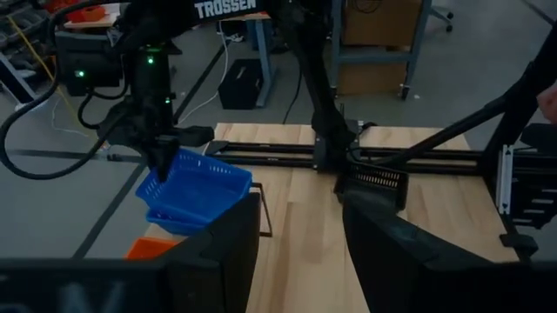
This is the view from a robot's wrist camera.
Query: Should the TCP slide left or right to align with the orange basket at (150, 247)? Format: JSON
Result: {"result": "left"}
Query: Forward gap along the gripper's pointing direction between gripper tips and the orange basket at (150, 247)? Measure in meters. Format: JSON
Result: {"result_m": 0.248}
